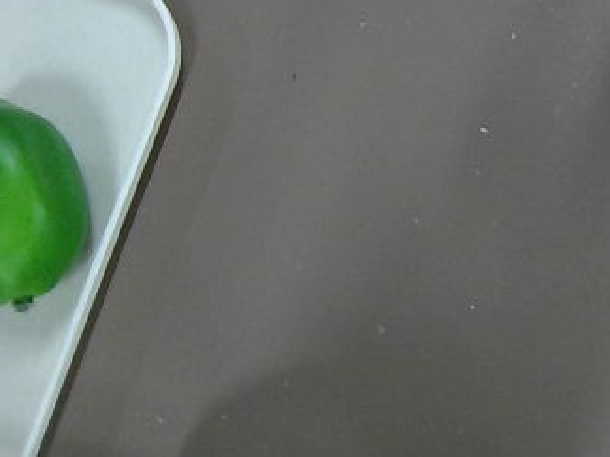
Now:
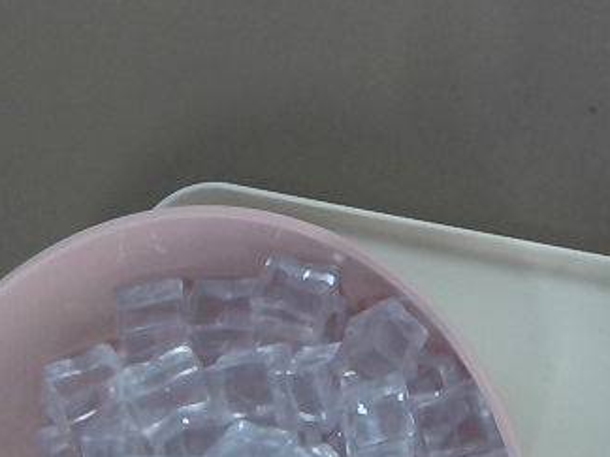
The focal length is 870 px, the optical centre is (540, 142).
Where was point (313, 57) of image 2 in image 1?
out of view
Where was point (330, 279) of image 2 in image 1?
out of view
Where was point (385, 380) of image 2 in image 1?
out of view
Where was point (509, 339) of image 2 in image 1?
out of view
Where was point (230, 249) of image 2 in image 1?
out of view
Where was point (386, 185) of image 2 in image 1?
out of view
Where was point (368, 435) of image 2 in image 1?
out of view
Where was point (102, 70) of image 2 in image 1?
out of view
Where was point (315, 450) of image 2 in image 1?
out of view
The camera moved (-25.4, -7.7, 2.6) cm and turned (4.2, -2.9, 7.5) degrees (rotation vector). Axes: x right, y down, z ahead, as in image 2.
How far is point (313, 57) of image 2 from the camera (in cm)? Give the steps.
In image 1: out of view, so can't triangulate
Estimated depth ≈ 36.7 cm
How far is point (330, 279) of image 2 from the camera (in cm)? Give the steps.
In image 1: out of view, so can't triangulate
Estimated depth ≈ 28.7 cm
